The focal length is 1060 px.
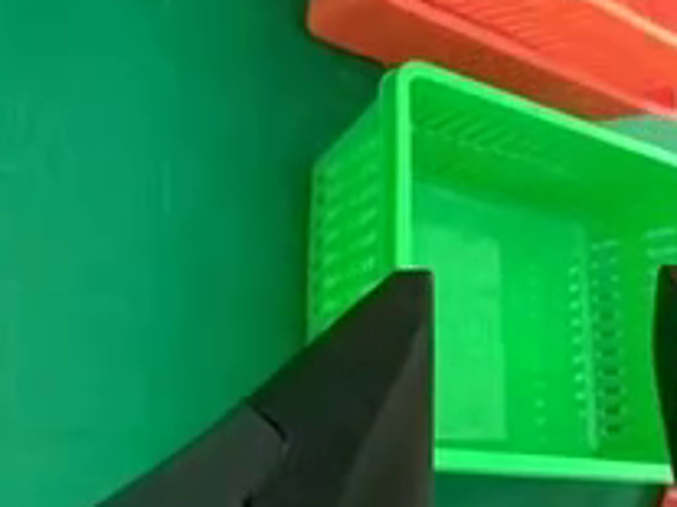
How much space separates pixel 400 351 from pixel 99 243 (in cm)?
22.9

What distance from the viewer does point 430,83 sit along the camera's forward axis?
29.7 cm

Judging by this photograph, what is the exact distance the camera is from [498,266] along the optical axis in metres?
0.38

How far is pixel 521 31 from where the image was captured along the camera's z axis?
33.2 cm

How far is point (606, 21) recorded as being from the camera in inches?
12.61

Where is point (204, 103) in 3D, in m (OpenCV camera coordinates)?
(-0.041, -0.047, 0.331)

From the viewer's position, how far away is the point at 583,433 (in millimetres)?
386

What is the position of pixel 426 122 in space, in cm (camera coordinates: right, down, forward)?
(2.8, -4.1, 32.2)

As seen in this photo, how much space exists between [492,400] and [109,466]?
13.7 centimetres

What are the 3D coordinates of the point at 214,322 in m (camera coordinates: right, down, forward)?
(-0.035, 0.019, 0.319)

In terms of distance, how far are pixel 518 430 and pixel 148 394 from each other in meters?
0.14

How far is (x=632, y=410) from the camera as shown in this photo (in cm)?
37.8

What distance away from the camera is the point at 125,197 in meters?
0.31

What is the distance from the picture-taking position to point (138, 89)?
318 millimetres

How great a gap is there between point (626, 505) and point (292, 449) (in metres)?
0.37

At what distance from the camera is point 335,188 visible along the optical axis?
0.33m

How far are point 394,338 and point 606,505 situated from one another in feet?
1.12

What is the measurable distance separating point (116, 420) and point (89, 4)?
0.12 m
